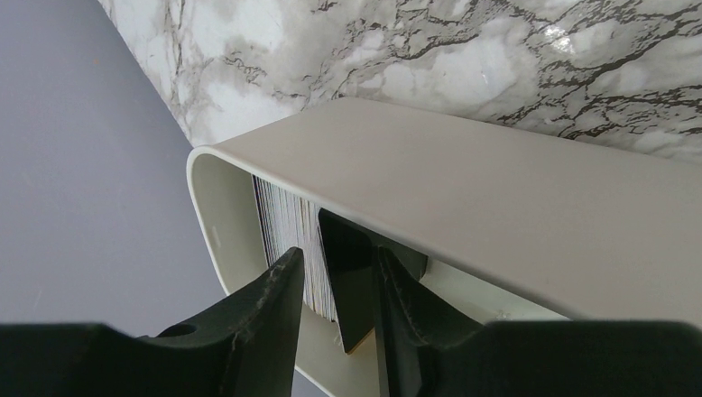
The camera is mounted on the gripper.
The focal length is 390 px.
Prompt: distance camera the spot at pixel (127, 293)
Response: Approximately 31.7 cm.

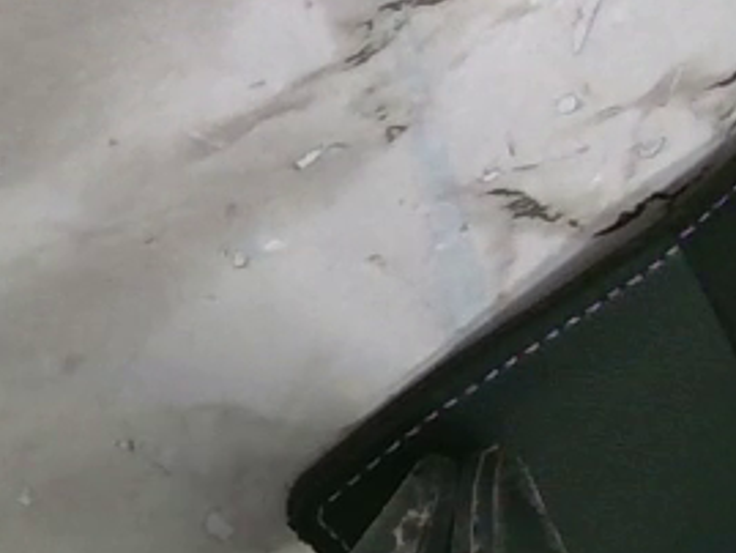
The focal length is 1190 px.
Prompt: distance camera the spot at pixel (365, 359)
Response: Approximately 14.1 cm.

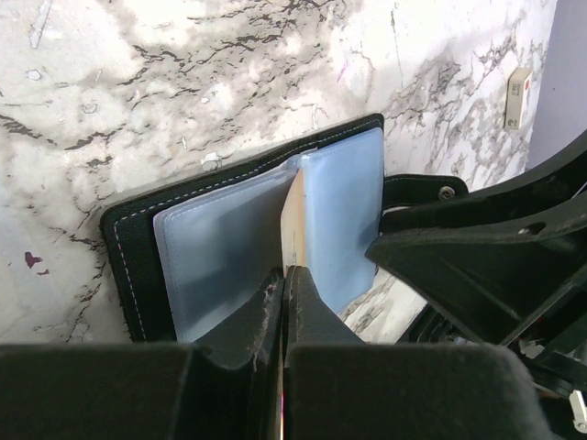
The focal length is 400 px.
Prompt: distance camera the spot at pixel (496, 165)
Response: Approximately 43.6 cm.

